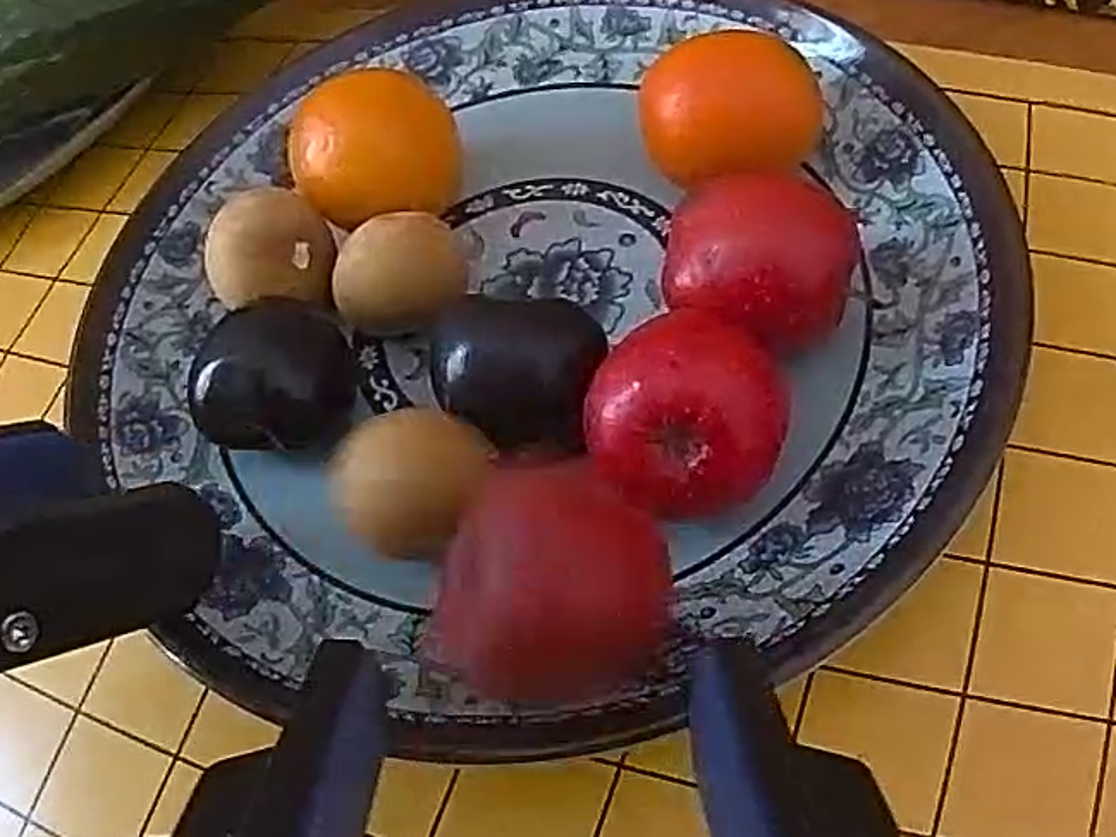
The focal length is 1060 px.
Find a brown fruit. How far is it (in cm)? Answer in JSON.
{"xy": [413, 482], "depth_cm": 15.7}
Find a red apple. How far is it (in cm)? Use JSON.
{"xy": [551, 576], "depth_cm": 13.4}
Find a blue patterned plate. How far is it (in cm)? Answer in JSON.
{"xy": [938, 241], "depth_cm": 17.8}
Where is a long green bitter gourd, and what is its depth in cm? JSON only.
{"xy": [26, 52], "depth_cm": 22.3}
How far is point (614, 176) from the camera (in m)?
0.21
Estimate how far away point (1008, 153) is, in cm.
20.2
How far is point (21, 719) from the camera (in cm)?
17.2
